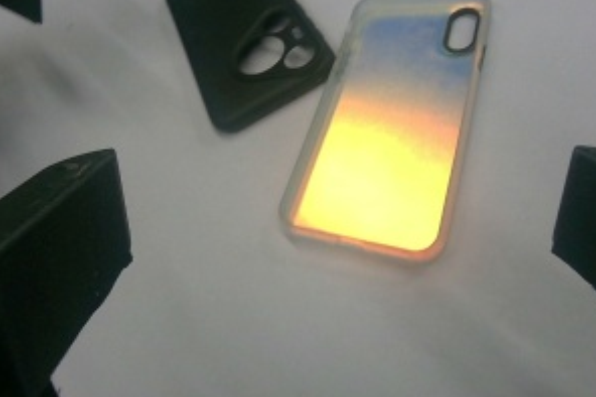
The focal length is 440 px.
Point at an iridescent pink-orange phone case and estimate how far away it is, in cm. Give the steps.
Pixel: (397, 131)
Edges: (321, 101), (467, 130)
Apparent span = sqrt((467 - 321)^2 + (130 - 101)^2) = 149 px
True span ≈ 7.6 cm
Depth = focal length * true span / apparent span = 440 * 7.6 / 149 = 22.4 cm
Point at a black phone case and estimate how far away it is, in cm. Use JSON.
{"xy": [236, 29], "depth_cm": 27.1}
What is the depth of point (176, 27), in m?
0.312
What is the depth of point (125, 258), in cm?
8.4
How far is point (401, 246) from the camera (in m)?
0.181
